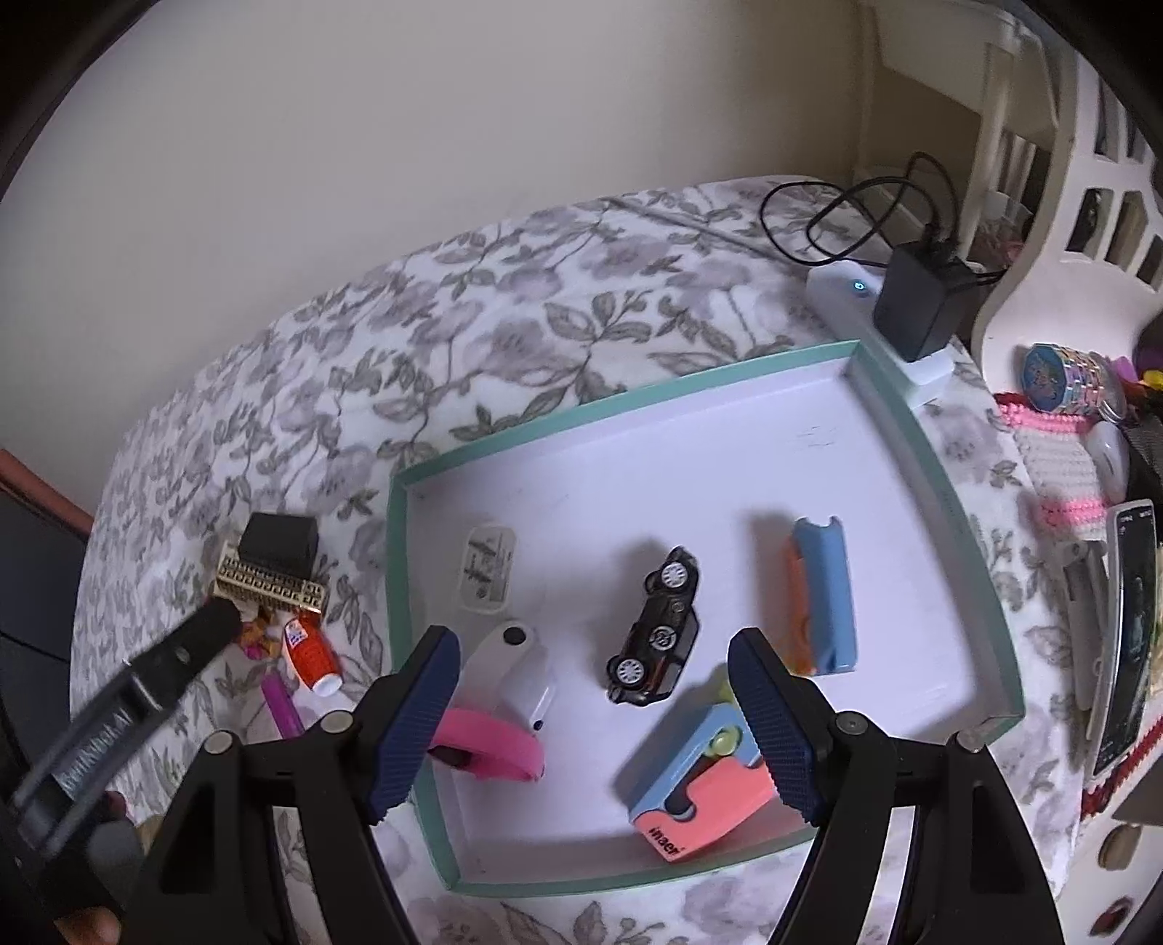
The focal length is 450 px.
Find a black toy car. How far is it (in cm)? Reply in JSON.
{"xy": [644, 674], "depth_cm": 16.9}
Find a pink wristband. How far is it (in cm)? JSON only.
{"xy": [502, 749], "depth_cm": 15.4}
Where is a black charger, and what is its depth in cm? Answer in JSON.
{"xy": [927, 300], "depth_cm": 16.4}
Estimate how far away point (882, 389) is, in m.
0.210
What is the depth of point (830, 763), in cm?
6.3
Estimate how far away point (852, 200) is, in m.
0.320
